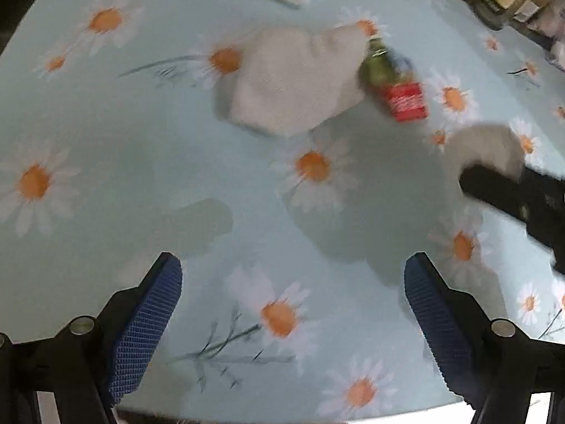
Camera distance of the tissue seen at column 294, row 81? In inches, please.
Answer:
7.9 inches
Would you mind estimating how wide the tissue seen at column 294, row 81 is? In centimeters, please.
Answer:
8.1 centimeters
